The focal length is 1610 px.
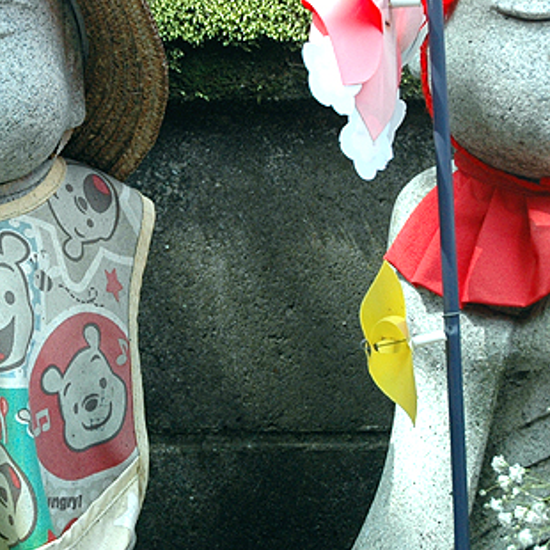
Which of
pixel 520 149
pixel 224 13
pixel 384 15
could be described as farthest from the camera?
pixel 224 13

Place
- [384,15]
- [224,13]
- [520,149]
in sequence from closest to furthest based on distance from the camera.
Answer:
[384,15], [520,149], [224,13]

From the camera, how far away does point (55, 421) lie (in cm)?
274

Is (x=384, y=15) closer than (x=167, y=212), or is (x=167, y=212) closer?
(x=384, y=15)

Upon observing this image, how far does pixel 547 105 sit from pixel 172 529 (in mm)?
1328

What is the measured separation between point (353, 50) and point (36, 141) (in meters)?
0.78

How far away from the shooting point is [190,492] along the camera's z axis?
3392 mm

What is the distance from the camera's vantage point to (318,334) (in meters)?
3.35

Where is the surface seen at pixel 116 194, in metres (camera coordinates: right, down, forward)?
(-0.29, -0.15, 2.91)

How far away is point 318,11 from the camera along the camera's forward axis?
2070 millimetres

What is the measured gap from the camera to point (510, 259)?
2722 mm

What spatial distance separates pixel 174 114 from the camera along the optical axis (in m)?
3.26

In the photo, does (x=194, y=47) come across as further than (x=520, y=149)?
Yes

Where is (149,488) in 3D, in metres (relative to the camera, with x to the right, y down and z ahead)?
(-0.26, 0.45, 3.37)

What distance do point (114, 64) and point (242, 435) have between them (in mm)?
925

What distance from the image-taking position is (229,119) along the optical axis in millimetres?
3282

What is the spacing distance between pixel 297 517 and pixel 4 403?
3.15ft

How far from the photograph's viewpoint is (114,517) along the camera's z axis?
279 centimetres

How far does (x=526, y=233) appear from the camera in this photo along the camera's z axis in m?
2.74

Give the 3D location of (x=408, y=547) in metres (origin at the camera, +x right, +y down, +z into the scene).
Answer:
(0.23, 0.47, 2.79)

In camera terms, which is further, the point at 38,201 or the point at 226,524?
the point at 226,524

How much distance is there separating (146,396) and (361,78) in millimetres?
1447

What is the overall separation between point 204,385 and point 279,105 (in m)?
0.60
